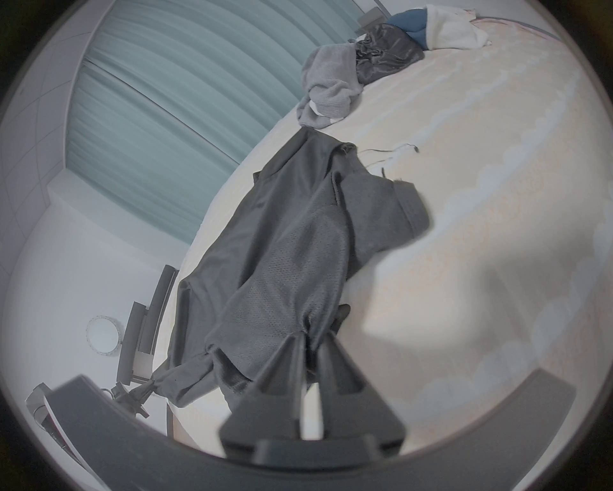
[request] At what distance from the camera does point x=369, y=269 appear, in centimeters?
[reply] 9 cm
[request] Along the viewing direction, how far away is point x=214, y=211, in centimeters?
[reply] 79 cm
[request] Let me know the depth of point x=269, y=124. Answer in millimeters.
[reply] 1183 mm
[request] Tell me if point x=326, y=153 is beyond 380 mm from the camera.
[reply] No
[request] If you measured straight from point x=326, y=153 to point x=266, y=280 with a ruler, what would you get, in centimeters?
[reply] 16 cm
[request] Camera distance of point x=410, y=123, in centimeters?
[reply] 12 cm
